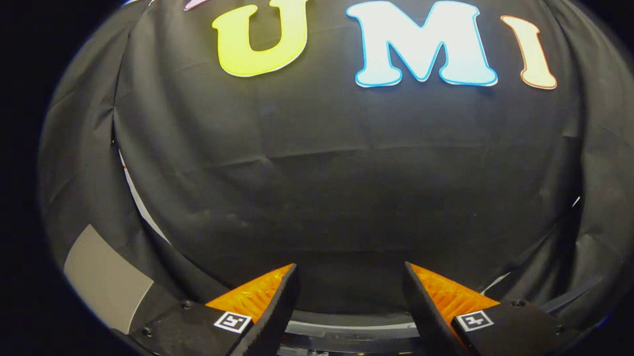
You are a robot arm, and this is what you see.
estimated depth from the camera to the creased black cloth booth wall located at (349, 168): 0.562 metres
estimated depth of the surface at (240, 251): 0.732 metres
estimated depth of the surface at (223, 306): 0.086 metres
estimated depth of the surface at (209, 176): 0.629 metres
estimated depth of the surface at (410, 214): 0.565 metres
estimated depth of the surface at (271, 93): 0.527 metres
